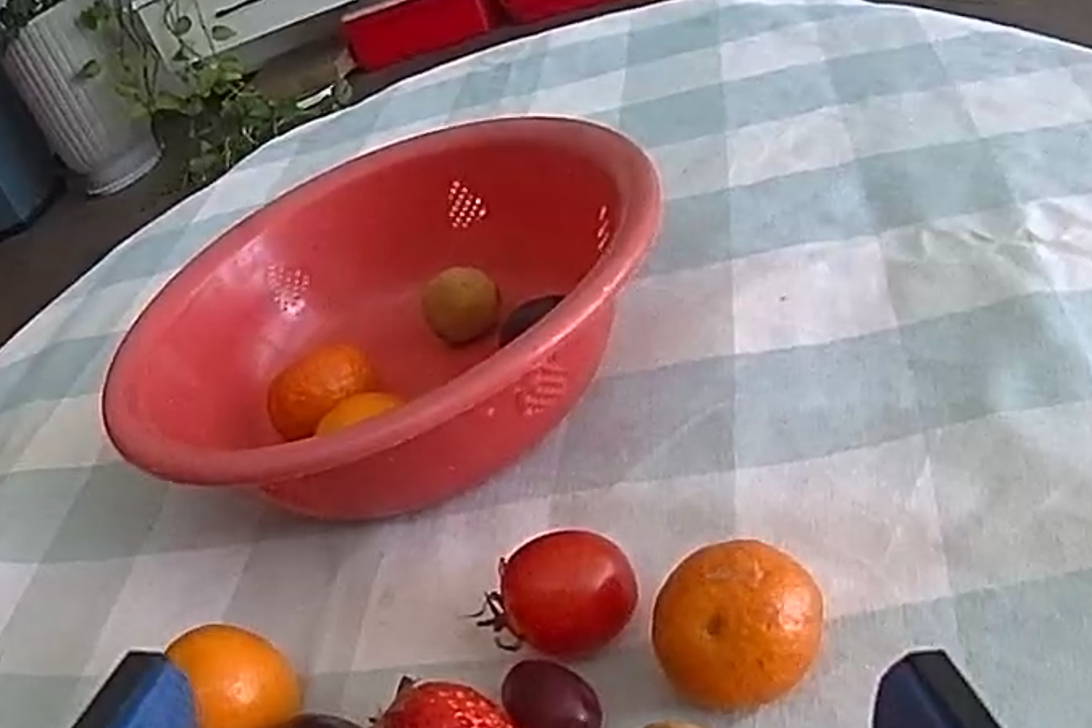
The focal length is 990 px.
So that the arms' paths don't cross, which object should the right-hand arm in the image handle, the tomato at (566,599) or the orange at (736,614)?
the orange
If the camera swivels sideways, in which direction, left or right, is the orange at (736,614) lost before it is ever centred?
left
